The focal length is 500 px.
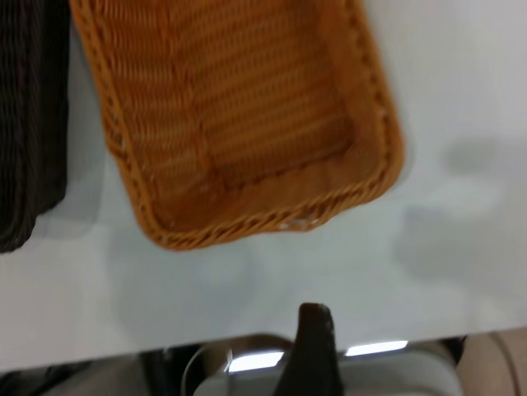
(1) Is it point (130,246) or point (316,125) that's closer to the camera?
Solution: Point (316,125).
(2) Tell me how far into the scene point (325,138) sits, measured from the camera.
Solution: 41.7 centimetres.
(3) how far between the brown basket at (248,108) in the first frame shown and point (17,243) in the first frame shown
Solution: 22.5 centimetres.
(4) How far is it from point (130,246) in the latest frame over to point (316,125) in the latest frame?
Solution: 21.3 centimetres.
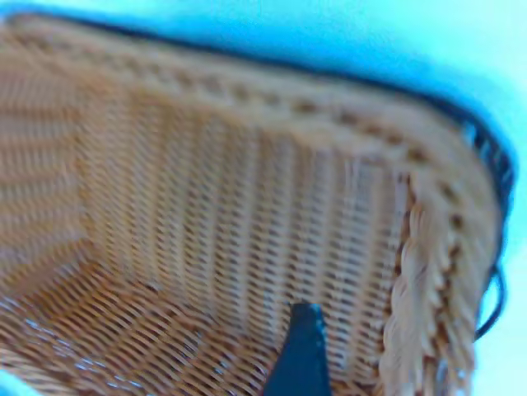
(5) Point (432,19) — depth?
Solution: 26.9 centimetres.
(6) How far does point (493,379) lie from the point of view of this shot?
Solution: 30.9 centimetres.
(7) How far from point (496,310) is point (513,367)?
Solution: 3.7 centimetres.
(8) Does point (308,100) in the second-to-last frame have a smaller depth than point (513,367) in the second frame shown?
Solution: No.
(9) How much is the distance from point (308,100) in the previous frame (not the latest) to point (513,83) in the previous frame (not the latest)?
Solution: 15.3 centimetres.
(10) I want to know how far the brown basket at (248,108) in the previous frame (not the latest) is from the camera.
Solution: 43.6 centimetres.
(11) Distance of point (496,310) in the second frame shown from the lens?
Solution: 29.8 centimetres.
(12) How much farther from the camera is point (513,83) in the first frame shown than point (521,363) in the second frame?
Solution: 7.5 centimetres.
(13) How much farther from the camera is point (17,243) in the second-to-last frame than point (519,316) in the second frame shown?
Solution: 12.8 centimetres.
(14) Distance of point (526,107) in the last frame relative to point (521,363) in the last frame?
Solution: 15.0 centimetres.
